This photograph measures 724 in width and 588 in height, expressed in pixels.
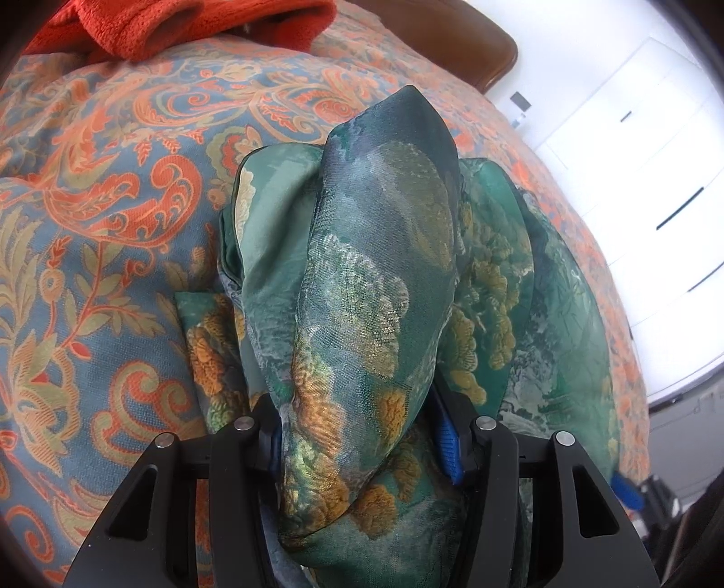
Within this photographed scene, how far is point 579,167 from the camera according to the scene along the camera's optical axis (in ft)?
4.35

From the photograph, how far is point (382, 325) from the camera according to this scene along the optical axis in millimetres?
68

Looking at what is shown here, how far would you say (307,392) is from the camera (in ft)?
0.22

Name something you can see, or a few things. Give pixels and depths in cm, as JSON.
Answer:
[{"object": "green garment", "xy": [371, 272], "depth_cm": 6.9}]

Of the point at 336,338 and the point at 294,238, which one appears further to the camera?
the point at 294,238

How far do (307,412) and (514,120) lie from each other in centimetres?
221.2

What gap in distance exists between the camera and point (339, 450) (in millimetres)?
62

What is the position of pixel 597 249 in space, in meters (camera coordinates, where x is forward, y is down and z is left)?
(0.557, -0.137, -0.659)

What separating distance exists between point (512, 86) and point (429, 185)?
2091mm

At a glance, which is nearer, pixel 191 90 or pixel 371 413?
pixel 371 413

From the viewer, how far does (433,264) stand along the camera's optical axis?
0.251 ft

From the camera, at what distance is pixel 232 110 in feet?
0.45

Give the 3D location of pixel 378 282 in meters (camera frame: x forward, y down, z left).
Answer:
(0.069, -0.004, -0.005)

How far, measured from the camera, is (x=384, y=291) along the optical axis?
0.227 ft

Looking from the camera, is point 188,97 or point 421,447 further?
point 188,97

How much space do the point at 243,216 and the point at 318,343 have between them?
0.06 m

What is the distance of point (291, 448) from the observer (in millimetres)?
65

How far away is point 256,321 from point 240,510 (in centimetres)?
5.5
